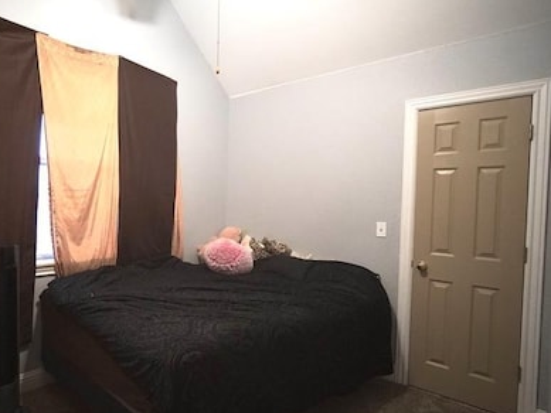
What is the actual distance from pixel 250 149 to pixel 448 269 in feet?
6.26

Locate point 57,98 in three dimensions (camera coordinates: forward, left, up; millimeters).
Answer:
(2063, 1464, 731)

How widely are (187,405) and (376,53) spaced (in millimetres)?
2656

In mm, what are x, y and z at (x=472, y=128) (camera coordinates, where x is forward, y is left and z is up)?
(2531, -1211, 505)

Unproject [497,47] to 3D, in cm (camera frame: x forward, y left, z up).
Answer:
(247, -132, 99)

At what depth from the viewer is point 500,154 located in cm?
246

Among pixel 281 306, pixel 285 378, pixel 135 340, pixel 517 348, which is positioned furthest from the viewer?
pixel 517 348

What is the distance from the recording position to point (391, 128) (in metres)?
2.77

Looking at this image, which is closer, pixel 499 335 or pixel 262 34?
pixel 499 335

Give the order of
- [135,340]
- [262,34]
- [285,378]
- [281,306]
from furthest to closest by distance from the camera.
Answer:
[262,34] → [281,306] → [285,378] → [135,340]

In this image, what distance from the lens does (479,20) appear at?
2.44m

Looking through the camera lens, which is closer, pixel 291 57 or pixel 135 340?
pixel 135 340

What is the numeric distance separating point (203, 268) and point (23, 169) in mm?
1523

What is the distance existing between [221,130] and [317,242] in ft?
4.91

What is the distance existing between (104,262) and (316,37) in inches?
94.1

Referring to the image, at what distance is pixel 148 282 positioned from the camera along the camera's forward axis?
7.36 feet

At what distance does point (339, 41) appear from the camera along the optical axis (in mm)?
2792

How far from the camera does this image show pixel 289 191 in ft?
10.5

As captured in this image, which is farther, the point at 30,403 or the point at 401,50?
the point at 401,50

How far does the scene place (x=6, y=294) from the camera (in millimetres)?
1569

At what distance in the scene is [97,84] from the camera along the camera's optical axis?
7.56ft

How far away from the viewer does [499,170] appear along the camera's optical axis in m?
2.47

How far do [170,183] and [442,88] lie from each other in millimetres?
2123
